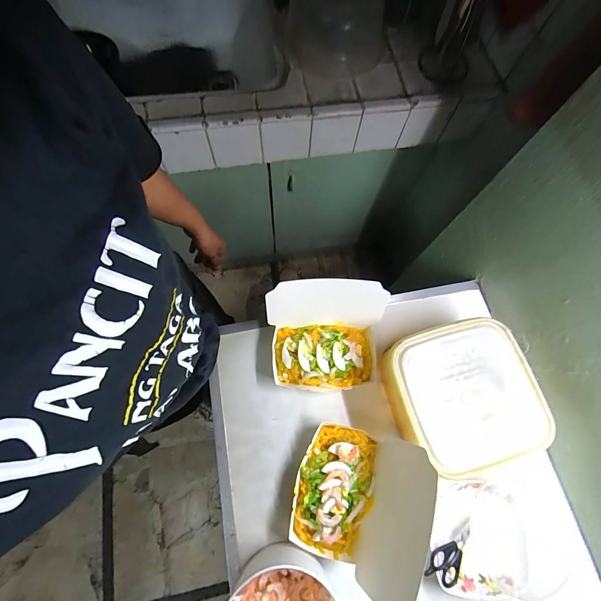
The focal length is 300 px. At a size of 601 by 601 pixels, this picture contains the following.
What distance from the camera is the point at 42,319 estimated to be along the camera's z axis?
0.588 feet

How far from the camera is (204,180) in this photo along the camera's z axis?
97.8 centimetres

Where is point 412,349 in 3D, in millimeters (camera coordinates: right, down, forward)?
(177, 78, 481)

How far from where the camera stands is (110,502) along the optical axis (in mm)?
1088

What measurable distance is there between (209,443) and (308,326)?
2.777 ft

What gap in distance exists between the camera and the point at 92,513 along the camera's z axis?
107.3cm

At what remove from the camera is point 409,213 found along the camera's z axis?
1.079 meters

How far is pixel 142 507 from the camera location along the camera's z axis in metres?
1.092

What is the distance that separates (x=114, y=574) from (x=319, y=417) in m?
1.084

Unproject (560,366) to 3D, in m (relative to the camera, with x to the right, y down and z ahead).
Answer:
(0.417, 0.106, 0.488)

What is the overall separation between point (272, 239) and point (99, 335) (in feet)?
3.535

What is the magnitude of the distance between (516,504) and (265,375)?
455 millimetres

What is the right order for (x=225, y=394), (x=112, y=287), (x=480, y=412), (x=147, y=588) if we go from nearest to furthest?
(x=112, y=287) → (x=480, y=412) → (x=225, y=394) → (x=147, y=588)

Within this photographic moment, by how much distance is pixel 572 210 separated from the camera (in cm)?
42.2

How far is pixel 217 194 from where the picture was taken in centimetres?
103.3

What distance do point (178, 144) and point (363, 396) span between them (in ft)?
2.104

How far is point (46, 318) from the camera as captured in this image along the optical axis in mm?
181

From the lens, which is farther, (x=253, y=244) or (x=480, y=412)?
(x=253, y=244)

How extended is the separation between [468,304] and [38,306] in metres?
0.662

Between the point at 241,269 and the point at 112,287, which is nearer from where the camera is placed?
the point at 112,287

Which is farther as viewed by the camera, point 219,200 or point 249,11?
point 219,200

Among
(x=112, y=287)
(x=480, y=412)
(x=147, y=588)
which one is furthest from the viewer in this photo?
(x=147, y=588)

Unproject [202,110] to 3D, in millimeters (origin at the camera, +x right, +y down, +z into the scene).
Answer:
(-214, -414, 663)
